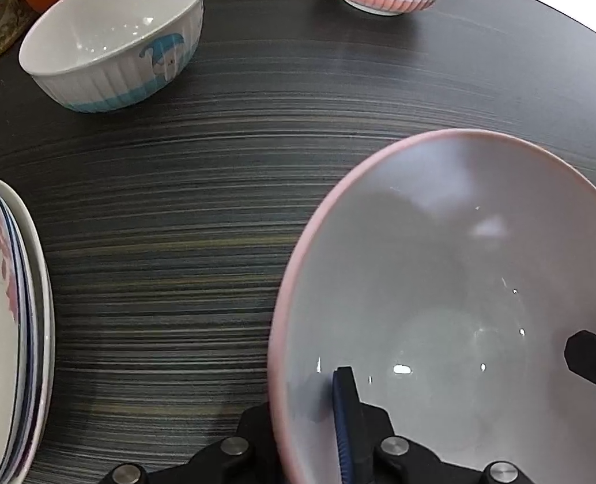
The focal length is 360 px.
<question>Point to the large pink-edged bowl, then give the depth in centimeters.</question>
<answer>x=463, y=299, 13.2 centimeters</answer>
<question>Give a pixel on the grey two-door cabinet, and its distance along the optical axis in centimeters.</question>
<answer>I'd need a view that shows the grey two-door cabinet, and this one doesn't.</answer>
<question>What's the camera's distance to pixel x=89, y=352?</question>
<answer>Approx. 13.6 centimeters</answer>
<question>Need depth of pixel x=197, y=421 from the camera.</question>
<answer>Approx. 13.0 centimeters</answer>
